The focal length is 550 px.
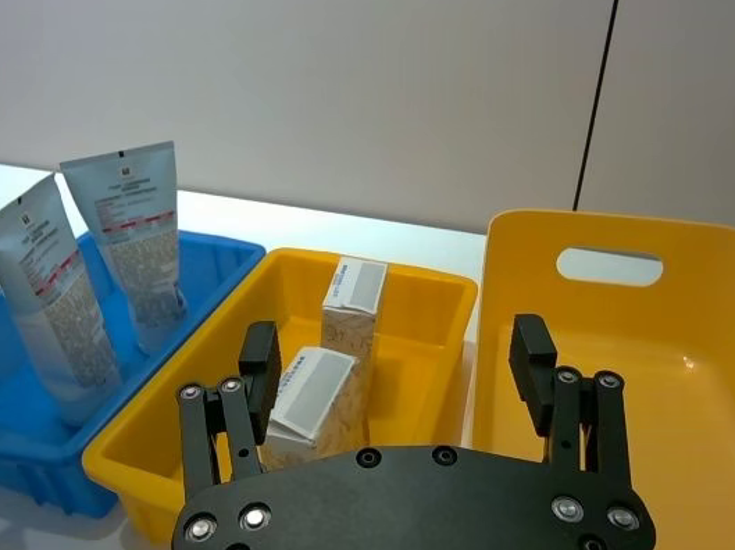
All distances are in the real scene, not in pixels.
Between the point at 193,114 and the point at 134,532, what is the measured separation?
0.51 meters

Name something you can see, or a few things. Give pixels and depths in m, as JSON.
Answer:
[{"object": "large handled bin", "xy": [650, 359], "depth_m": 0.450}]

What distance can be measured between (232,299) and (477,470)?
0.33 metres

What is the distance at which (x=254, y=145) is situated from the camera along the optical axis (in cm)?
68.6

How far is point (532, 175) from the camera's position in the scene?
22.46 inches

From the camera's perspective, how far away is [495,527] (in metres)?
0.10

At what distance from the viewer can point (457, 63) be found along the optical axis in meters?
0.54

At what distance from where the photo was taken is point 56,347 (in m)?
0.35

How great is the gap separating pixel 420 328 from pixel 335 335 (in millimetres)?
115

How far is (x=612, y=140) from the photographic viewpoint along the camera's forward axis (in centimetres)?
52.1

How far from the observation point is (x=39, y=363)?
0.36 metres

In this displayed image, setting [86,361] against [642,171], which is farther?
[642,171]

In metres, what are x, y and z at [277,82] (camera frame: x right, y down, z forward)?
(-0.104, -0.221, 0.626)

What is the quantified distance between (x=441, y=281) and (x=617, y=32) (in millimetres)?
273

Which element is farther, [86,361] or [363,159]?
[363,159]

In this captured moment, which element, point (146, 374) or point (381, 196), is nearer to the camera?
point (146, 374)

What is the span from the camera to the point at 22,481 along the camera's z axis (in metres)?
0.34

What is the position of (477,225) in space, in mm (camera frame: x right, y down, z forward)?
(126, -57, 627)
